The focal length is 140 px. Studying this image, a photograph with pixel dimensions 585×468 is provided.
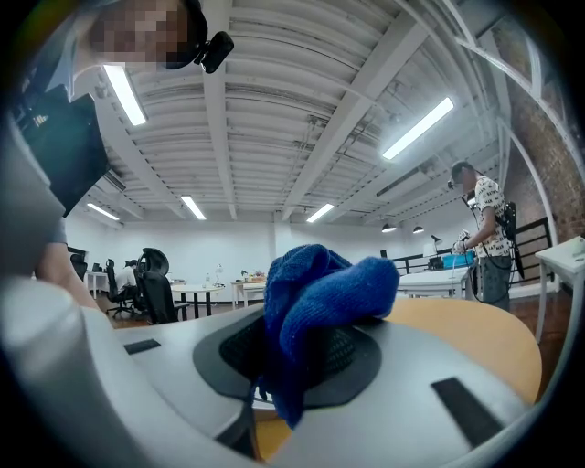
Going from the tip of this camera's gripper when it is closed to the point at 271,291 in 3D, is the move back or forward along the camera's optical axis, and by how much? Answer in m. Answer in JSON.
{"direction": "back", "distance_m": 0.026}

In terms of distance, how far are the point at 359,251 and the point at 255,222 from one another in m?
3.649

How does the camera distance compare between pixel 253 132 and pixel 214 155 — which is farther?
pixel 214 155

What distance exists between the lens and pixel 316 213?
3351mm

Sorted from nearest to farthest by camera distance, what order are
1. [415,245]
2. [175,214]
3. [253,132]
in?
[253,132]
[175,214]
[415,245]

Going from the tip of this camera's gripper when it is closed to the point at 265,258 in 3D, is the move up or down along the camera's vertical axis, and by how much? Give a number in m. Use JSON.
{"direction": "down", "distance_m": 0.686}

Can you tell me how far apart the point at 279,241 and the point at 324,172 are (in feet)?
7.439

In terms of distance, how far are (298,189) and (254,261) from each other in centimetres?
233.9

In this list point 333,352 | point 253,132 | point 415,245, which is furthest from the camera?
point 415,245

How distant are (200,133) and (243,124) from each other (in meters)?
0.689

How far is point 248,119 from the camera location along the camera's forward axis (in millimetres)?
1499

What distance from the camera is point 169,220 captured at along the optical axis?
3.284m

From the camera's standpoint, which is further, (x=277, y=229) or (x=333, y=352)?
(x=277, y=229)

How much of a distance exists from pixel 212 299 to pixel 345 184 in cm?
464.0

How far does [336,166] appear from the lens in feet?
8.453

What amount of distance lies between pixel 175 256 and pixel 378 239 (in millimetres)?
6746

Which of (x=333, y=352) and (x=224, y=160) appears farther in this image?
(x=224, y=160)

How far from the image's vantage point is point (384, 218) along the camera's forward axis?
4.512m

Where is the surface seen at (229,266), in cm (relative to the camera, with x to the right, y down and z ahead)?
(-172.5, 93.8, 361.4)

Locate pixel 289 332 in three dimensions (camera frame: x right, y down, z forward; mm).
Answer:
(-1, 59, 71)

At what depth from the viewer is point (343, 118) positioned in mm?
1342

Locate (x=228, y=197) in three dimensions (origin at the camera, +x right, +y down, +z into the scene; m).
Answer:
(-1.468, -0.809, 2.973)

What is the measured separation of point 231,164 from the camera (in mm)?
2300

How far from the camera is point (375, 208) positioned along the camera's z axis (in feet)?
13.978

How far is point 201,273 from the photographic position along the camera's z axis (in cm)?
333.8

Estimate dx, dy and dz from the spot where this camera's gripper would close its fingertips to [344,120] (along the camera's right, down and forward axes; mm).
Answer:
(638, -1411, 1224)

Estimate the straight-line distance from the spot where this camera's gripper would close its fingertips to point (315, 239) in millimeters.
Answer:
4324
